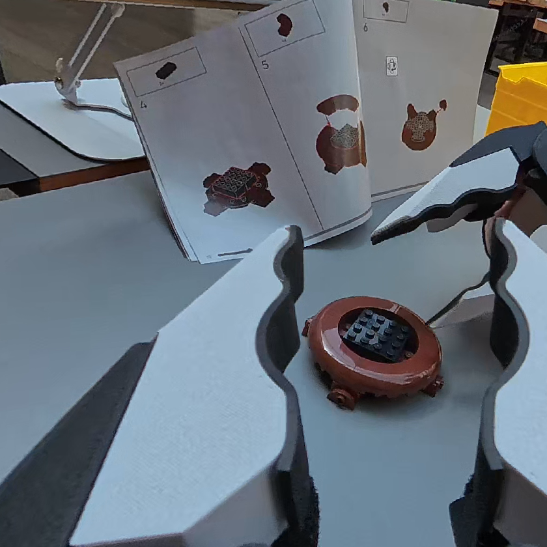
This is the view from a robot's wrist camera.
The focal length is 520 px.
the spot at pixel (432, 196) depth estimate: 29 centimeters
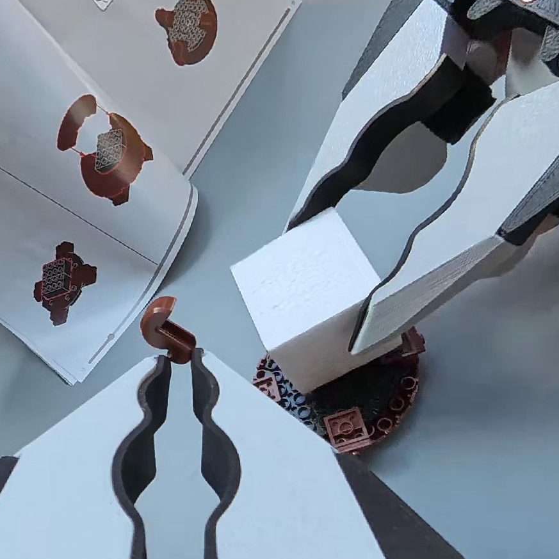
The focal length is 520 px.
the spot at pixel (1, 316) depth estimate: 35 centimeters
